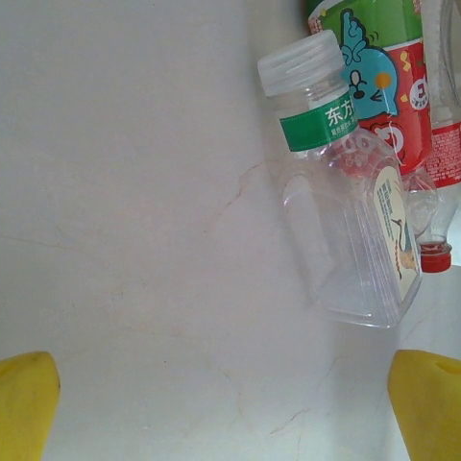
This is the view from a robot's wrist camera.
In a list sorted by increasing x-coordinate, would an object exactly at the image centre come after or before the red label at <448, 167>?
Before.
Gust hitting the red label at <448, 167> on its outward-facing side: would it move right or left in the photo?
Left.
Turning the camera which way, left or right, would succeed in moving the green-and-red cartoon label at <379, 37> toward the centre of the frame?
Right.
